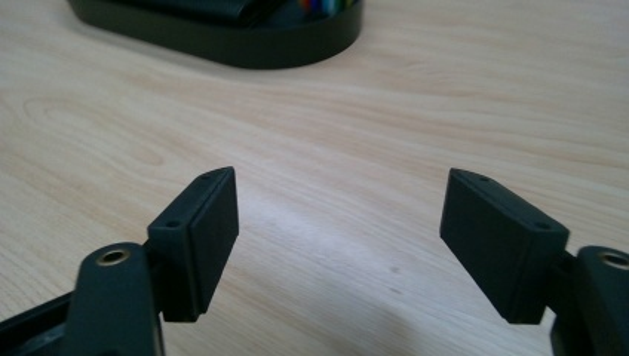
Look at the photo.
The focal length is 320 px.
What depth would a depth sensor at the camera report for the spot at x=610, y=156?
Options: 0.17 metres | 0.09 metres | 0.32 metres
0.17 metres
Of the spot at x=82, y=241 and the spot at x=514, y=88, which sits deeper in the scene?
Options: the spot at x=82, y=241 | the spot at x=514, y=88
the spot at x=514, y=88
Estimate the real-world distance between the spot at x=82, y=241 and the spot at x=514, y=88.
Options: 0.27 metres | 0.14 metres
0.27 metres
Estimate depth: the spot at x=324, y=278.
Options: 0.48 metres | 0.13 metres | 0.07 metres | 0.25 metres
0.13 metres
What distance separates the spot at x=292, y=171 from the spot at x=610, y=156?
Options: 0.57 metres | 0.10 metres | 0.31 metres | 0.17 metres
0.17 metres
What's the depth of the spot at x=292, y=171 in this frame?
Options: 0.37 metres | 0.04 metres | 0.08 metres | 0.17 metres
0.17 metres
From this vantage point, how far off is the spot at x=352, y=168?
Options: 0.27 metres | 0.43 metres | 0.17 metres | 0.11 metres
0.17 metres
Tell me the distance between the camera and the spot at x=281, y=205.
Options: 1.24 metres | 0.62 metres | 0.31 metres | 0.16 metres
0.16 metres
